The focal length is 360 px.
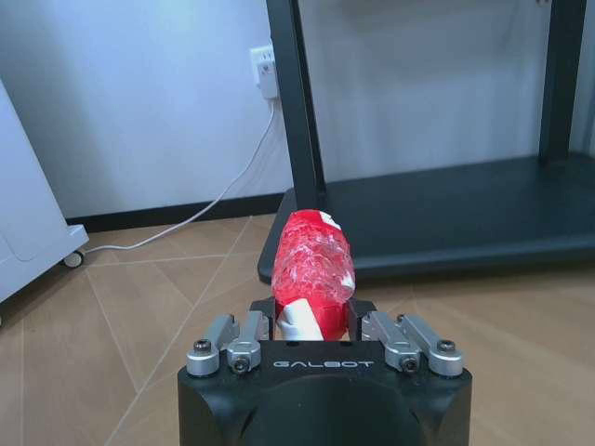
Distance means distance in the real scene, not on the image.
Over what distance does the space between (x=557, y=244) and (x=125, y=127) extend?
1.037m

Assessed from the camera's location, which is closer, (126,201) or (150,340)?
(150,340)

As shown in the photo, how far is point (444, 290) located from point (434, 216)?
0.141m

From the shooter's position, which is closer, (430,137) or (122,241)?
(430,137)

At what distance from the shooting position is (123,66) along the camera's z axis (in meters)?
0.951

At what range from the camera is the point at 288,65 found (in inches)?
24.39

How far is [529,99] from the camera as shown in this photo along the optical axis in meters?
0.838

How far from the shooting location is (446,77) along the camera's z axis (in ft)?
2.777

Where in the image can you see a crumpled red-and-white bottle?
[313, 269]

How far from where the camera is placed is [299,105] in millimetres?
629

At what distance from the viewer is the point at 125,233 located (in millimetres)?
1116

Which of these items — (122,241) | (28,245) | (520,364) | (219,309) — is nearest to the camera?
(520,364)

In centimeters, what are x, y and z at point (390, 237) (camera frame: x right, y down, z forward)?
(16.7, 1.9, 61.6)

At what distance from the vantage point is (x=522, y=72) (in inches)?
32.21

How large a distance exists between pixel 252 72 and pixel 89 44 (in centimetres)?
43.8

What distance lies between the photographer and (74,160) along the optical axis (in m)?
1.089

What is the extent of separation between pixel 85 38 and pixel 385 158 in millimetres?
838

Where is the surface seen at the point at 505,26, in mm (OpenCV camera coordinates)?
(466, -437, 787)
